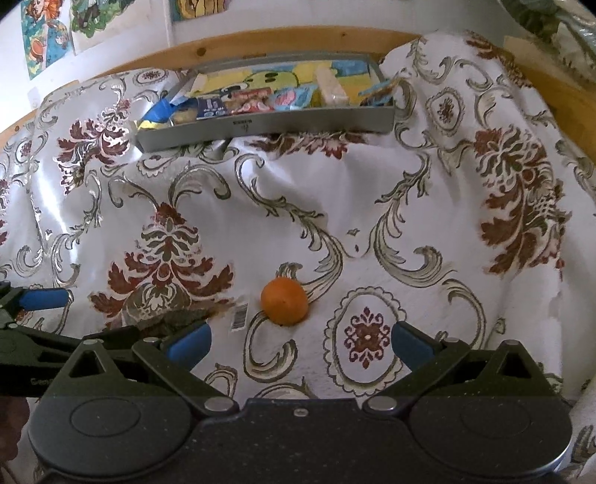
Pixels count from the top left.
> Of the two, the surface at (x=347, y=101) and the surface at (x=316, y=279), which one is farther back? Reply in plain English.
Ranking the surface at (x=347, y=101) and the surface at (x=316, y=279) by depth, the farther comes out as the surface at (x=347, y=101).
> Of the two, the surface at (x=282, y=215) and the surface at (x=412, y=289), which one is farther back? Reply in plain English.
Ranking the surface at (x=282, y=215) and the surface at (x=412, y=289) by depth, the farther comes out as the surface at (x=282, y=215).
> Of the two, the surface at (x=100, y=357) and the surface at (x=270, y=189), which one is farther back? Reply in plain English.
Ranking the surface at (x=100, y=357) and the surface at (x=270, y=189) by depth, the farther comes out as the surface at (x=270, y=189).
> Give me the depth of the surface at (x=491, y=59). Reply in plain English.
The z-distance from the camera to the surface at (x=491, y=59) is 24.8 centimeters.
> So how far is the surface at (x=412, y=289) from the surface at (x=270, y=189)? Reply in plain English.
The distance separating the surface at (x=412, y=289) and the surface at (x=270, y=189) is roughly 15.4 centimeters.
